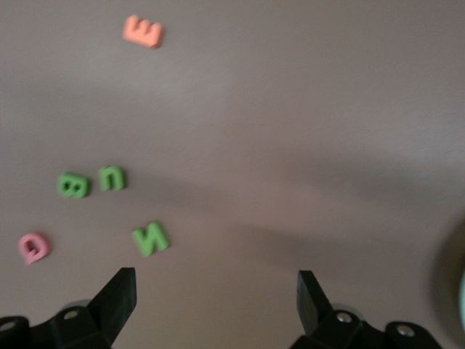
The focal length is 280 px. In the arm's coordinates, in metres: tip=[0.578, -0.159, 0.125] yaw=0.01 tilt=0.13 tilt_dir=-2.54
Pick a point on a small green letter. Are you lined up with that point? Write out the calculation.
Small green letter: pixel (73, 185)
Where the gripper would land: (239, 216)
Gap right in the image ~ -0.178 m
Gap up in the image ~ 0.034 m
Image right, in the arm's axes = (cos(yaw), sin(yaw)) = (cos(0.01), sin(0.01)) = (1.000, 0.010)
Image up, in the arm's axes = (-sin(yaw), cos(yaw)) = (-0.010, 1.000)
Move = gap right * image right + gap up * image up = -0.178 * (1.000, 0.010) + 0.034 * (-0.010, 1.000) = (-0.178, 0.032) m
New position = tip + move = (0.578, -0.159) + (-0.178, 0.032) = (0.400, -0.127) m
Distance to move = sqrt((-0.178)**2 + 0.032**2) = 0.181 m
Lined up (within 0.02 m)? 0.181 >= 0.02, so no
